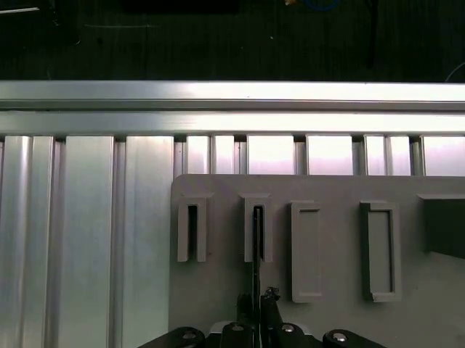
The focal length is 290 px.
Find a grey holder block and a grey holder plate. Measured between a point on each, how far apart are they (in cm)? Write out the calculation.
Grey holder block: at (380, 226), depth ≈ 17.3 cm
Grey holder plate: at (349, 239), depth ≈ 18.1 cm
Gap across the image ≈ 1.8 cm
Depth gap = 18.1 - 17.3 = 0.8 cm
Total distance = sqrt(gap across the image^2 + depth gap^2) = sqrt(1.8^2 + 0.8^2) = 2.0 cm
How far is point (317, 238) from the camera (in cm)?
17.2
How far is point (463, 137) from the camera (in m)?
0.194
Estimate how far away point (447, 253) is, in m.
0.164
